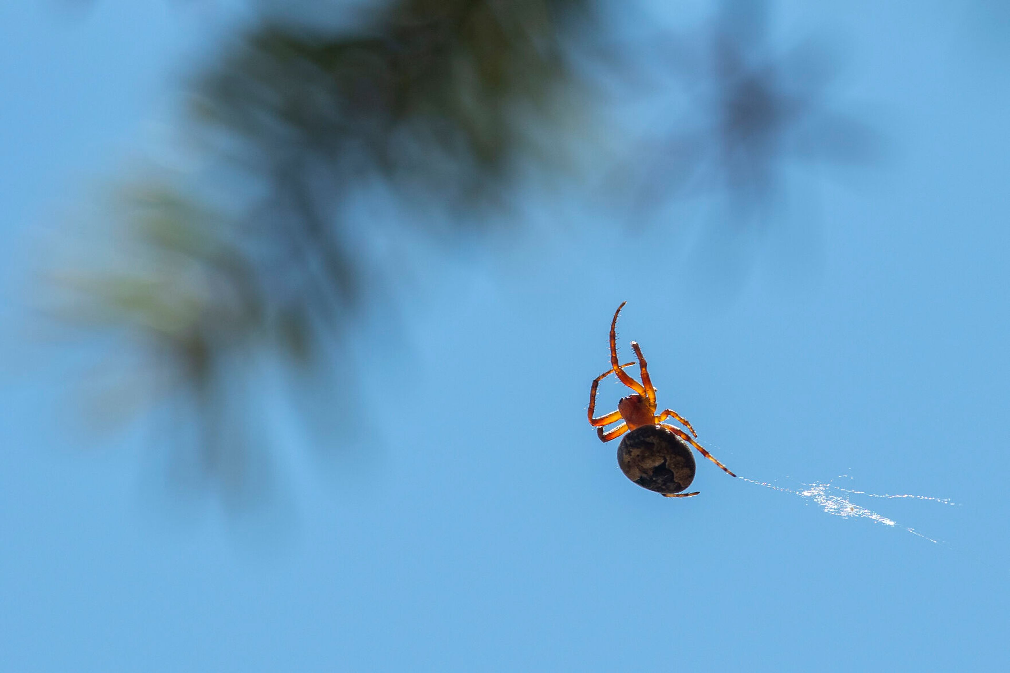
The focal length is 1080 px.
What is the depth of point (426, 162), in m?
0.07
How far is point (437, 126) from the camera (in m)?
0.07
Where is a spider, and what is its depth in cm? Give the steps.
Pixel: (649, 424)
Opposite edges: (610, 323), (681, 495)
Size in the image = √((681 − 610)² + (495 − 323)²) = 186 px
Actual size ≈ 2.2 cm
Depth = focal length × actual size / size in the image = 1080 × 2.2 / 186 = 12.8 cm
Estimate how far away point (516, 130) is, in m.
0.07
